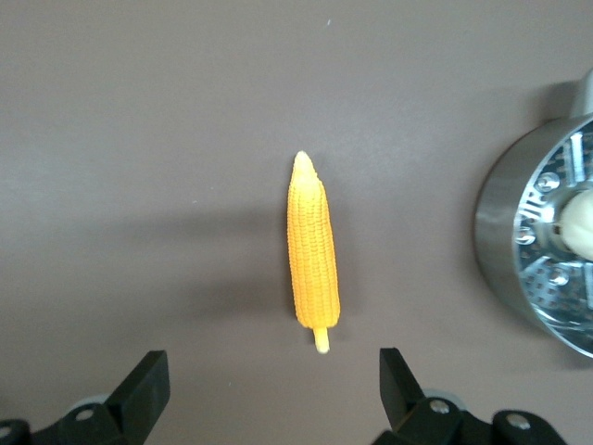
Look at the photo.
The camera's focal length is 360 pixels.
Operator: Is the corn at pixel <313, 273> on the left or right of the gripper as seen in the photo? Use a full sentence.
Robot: For alignment with the corn at pixel <313, 273>, the direction of travel is right.
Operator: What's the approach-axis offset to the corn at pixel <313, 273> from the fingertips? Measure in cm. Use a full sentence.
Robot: The remaining forward travel before the fingers are even with the corn at pixel <313, 273> is 19 cm.
